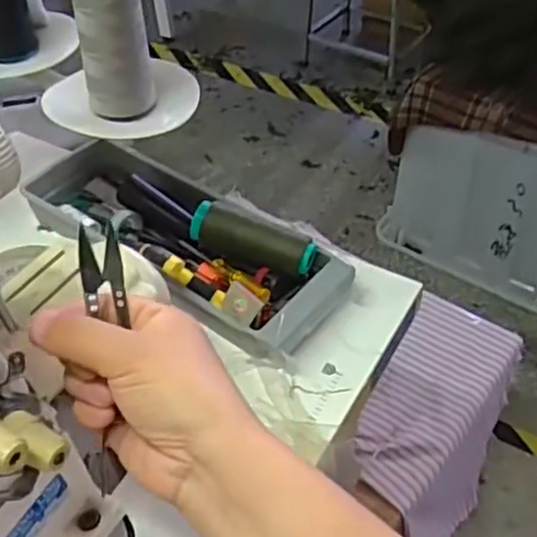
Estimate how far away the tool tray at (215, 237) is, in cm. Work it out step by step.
Edges: (41, 172), (327, 315)
True size ≈ 30.8 cm
Size in the image = √((327 − 41)² + (315 − 172)²) = 320 px
Focal length ≈ 700 px
Depth = focal length × true size / size in the image = 700 × 30.8 / 320 = 67.4 cm
